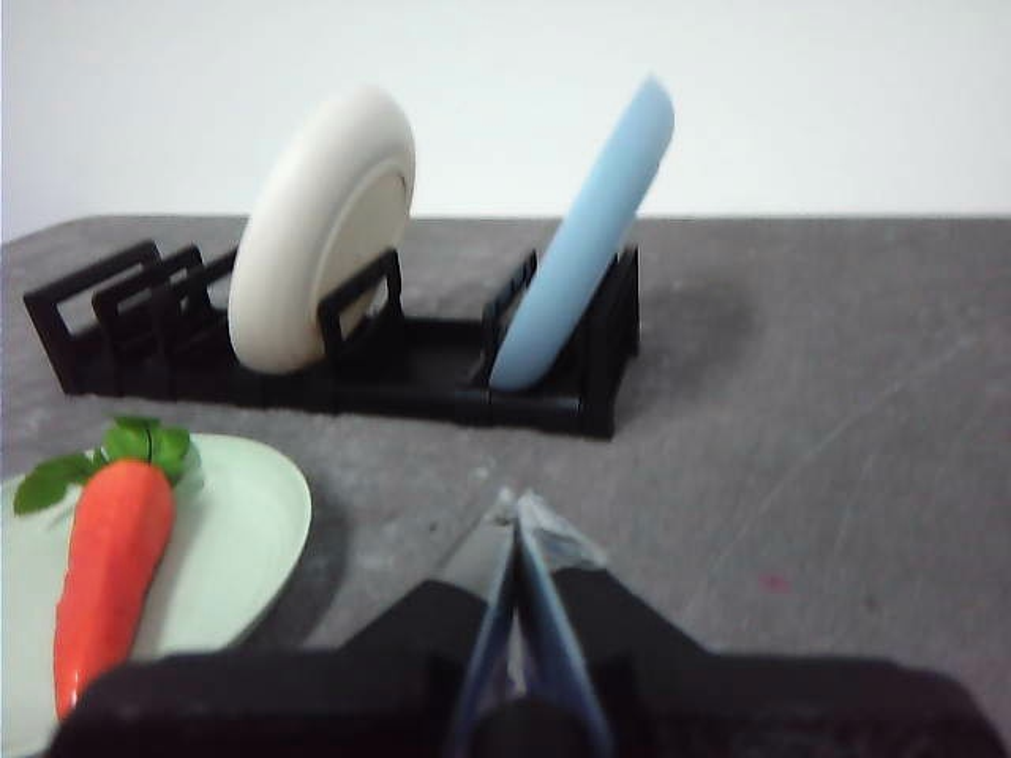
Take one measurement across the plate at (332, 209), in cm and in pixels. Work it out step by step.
Actual size ≈ 17.2 cm
Edges: (236, 355), (400, 109)
Apparent size = √((400 − 236)² + (355 − 109)²) = 296 px
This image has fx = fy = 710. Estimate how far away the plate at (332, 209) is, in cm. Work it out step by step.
Distance from the camera = focal length × actual size / apparent size = 710 × 17.2 / 296 = 41.3 cm
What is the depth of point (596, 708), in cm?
7.1
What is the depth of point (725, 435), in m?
0.400
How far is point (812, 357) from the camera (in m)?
0.467
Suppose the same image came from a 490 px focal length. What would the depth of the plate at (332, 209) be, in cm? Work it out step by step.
Distance from the camera = focal length × actual size / apparent size = 490 × 17.2 / 296 = 28.5 cm
